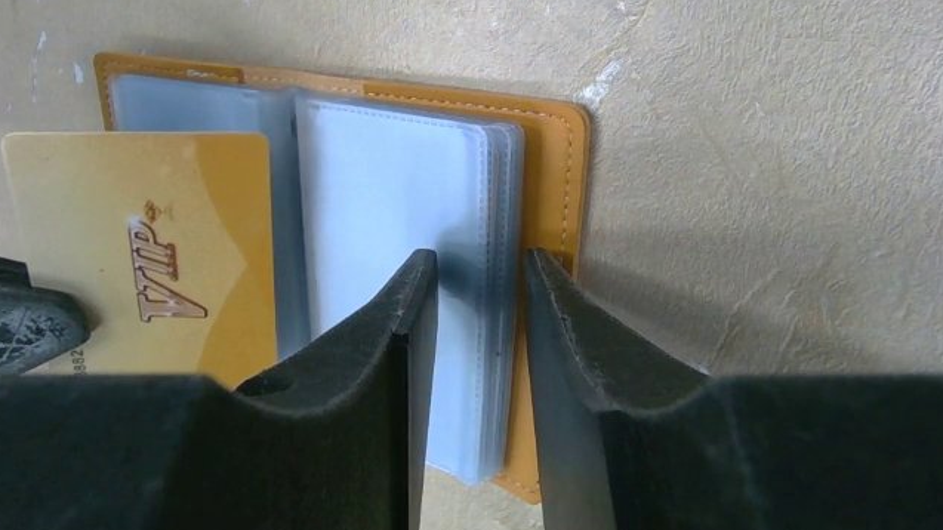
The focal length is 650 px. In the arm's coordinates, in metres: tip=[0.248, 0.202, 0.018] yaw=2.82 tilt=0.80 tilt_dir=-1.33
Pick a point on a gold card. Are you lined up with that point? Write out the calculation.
Gold card: pixel (141, 206)
Spot straight below the gripper: (480, 261)
Error right in the image ≈ -0.069 m
Error up in the image ≈ 0.013 m
Image right, in the arm's axes = (cos(yaw), sin(yaw)) = (cos(2.82), sin(2.82)) = (-0.949, 0.316)
Image up, in the arm's axes = (-sin(yaw), cos(yaw)) = (-0.316, -0.949)
Move = error right · image right + error up · image up = -0.069 · (-0.949, 0.316) + 0.013 · (-0.316, -0.949) = (0.061, -0.034) m
Target = tip + move = (0.248, 0.202) + (0.061, -0.034) = (0.309, 0.168) m
Length of the move = √(0.061² + (-0.034)²) = 0.070 m
Lined up (within 0.02 m)? 0.070 ≥ 0.02, so no
